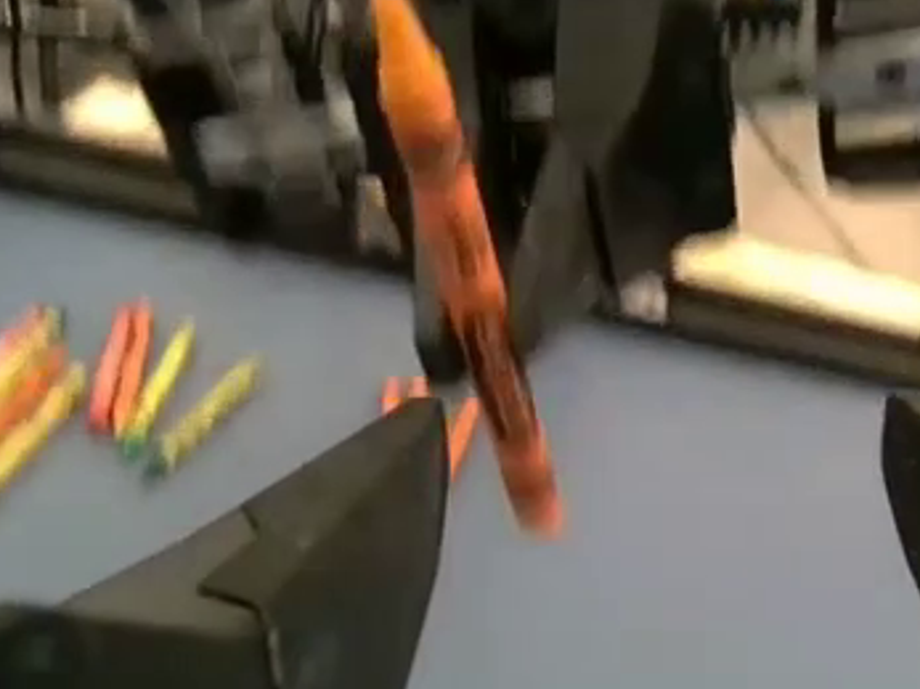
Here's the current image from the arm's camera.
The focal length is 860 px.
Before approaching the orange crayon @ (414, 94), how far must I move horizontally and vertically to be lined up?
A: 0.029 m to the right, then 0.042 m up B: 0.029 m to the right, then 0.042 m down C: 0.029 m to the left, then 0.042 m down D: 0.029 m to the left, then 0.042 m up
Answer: D
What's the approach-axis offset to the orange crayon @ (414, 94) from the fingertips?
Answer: 0.007 m
